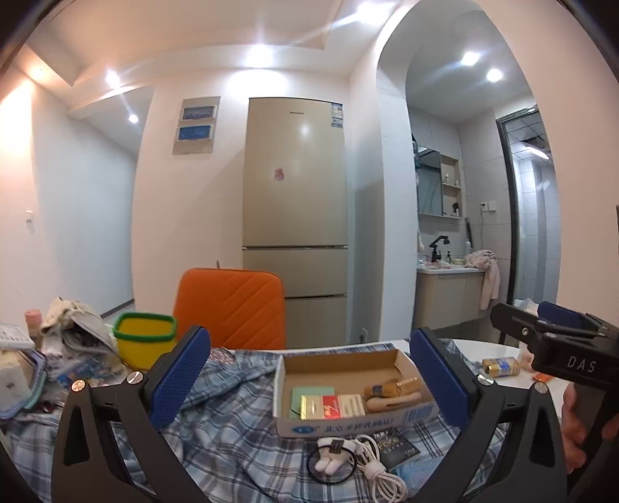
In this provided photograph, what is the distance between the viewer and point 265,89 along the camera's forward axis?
4.941 ft

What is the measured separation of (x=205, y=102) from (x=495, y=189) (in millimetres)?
2516

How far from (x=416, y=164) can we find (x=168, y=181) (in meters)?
1.727

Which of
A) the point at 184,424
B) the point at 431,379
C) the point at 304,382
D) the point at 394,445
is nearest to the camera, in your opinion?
the point at 431,379

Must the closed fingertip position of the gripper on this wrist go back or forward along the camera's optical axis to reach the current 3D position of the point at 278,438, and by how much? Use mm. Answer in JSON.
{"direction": "forward", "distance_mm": 113}

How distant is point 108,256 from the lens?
2.347 m

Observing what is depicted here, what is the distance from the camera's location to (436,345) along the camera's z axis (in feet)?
0.283

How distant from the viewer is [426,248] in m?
1.814

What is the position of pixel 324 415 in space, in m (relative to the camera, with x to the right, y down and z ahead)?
(0.021, 0.207, 0.265)

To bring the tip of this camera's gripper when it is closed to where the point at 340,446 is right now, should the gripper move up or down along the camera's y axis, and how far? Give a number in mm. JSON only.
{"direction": "down", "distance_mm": 177}

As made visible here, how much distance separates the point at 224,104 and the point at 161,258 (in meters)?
1.242

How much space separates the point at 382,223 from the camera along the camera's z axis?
1.323 m

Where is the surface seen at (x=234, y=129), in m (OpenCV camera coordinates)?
(-0.533, -0.936, 1.490)

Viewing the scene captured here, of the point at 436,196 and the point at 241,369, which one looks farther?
the point at 436,196

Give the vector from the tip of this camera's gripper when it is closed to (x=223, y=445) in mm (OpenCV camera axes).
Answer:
(-102, 191, 76)

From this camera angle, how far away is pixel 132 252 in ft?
4.609

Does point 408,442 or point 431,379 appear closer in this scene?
point 431,379

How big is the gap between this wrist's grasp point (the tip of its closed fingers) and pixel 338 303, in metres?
1.080

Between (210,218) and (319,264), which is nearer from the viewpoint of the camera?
(319,264)

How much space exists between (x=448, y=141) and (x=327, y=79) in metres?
1.294

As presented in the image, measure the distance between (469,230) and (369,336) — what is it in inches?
57.13

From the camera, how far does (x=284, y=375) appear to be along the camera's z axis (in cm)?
39.9

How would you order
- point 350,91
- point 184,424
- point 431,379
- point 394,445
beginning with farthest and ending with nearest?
1. point 350,91
2. point 184,424
3. point 394,445
4. point 431,379

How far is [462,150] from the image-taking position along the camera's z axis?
1.866 meters

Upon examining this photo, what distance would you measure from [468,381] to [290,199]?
3.624 ft

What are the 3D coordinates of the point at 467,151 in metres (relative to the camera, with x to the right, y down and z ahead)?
(1.595, -1.061, 1.803)

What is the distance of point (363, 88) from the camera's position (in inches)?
55.12
